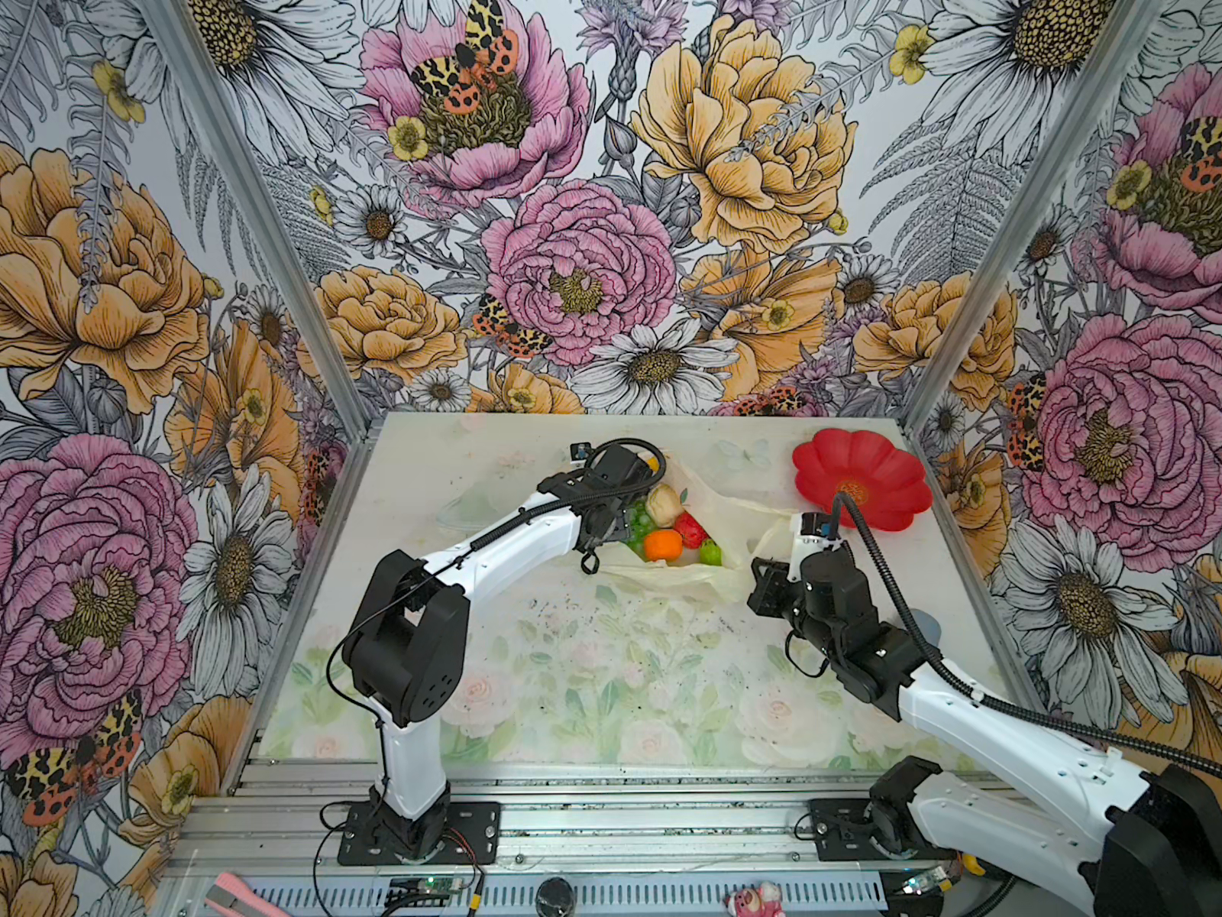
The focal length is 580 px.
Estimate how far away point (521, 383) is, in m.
1.210
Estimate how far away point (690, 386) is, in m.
1.214
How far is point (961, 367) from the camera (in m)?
1.115
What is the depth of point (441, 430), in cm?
123.9
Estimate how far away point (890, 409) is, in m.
1.273
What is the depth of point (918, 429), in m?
1.265
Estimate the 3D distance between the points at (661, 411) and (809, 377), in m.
0.314
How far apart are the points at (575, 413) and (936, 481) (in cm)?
76.9
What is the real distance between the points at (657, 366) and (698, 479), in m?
0.337
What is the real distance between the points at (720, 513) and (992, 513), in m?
0.511
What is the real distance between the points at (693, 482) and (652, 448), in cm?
15.1
